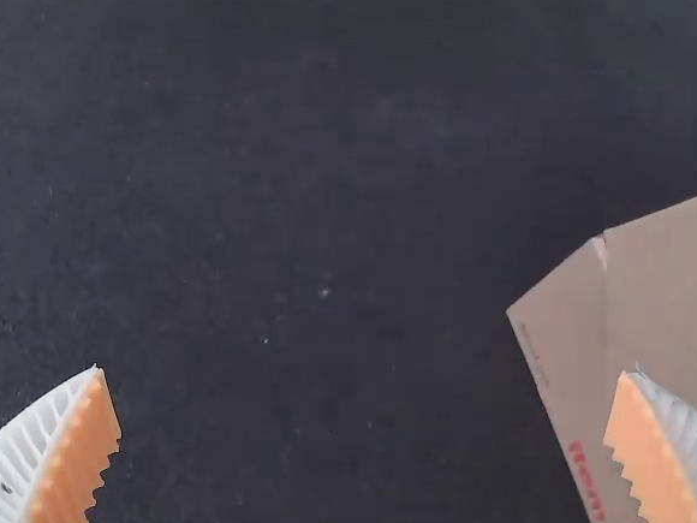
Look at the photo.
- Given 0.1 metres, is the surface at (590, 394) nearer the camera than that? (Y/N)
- N.
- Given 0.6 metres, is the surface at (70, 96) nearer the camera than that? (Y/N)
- Y.
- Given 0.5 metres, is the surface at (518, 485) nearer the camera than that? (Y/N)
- Y.
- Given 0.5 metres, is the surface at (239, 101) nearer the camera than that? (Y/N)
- Y.
